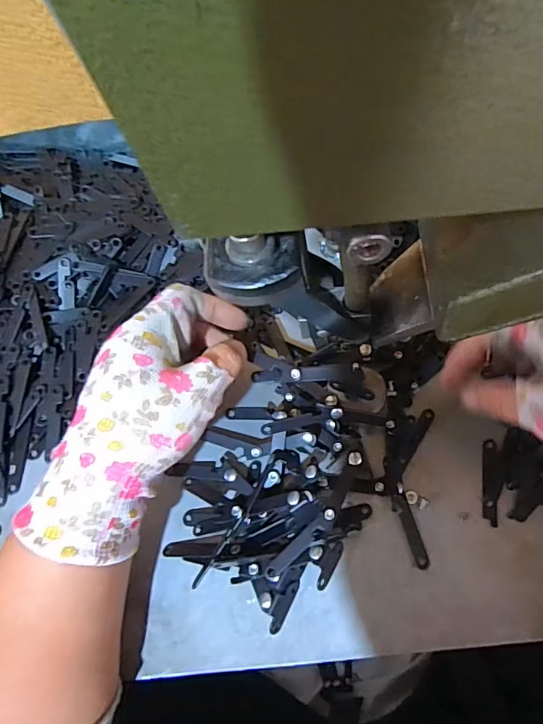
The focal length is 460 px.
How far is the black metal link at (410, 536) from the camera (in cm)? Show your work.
Endpoints: (396, 493), (426, 570)
Real size ~ 5.1 cm
Apparent size = sqrt((426 - 396)**2 + (570 - 493)**2) = 83 px
Distance = focal length * real size / apparent size = 460 * 5.1 / 83 = 28.3 cm
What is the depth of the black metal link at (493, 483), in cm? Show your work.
Endpoints: (493, 440), (492, 527)
Real size ~ 5.6 cm
Apparent size = sqrt((493 - 492)**2 + (527 - 440)**2) = 87 px
Distance = focal length * real size / apparent size = 460 * 5.6 / 87 = 29.6 cm
